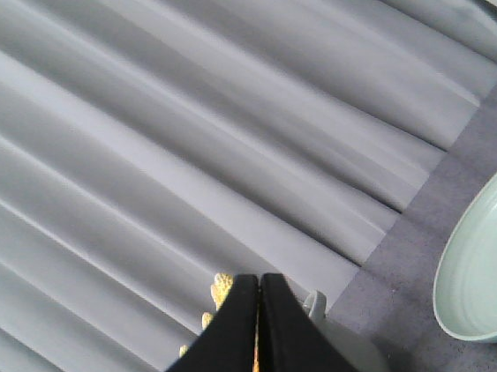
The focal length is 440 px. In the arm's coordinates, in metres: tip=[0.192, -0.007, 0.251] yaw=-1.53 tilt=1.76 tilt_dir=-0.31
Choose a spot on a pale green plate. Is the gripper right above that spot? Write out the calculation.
Pale green plate: pixel (487, 283)
Spot straight below the gripper: below the image
Gap right in the image ≈ 0.068 m
Gap up in the image ≈ 0.255 m
Image right, in the arm's axes = (cos(yaw), sin(yaw)) = (cos(-1.53), sin(-1.53)) = (0.041, -0.999)
Image up, in the arm's axes = (-sin(yaw), cos(yaw)) = (0.999, 0.041)
Move = gap right * image right + gap up * image up = 0.068 * (0.041, -0.999) + 0.255 * (0.999, 0.041) = (0.258, -0.057) m
Goal = tip + move = (0.192, -0.007) + (0.258, -0.057) = (0.450, -0.064) m
Length of the move = sqrt(0.258^2 + (-0.057)^2) = 0.264 m
Lined up (within 0.02 m)? 0.264 >= 0.02, so no
